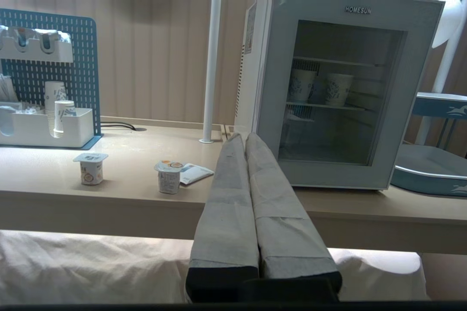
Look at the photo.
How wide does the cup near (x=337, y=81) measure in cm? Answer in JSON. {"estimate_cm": 6.2}
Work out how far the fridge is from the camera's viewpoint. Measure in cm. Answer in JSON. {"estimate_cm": 67.9}
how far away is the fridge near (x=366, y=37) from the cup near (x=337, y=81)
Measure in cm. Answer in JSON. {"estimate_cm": 13.5}
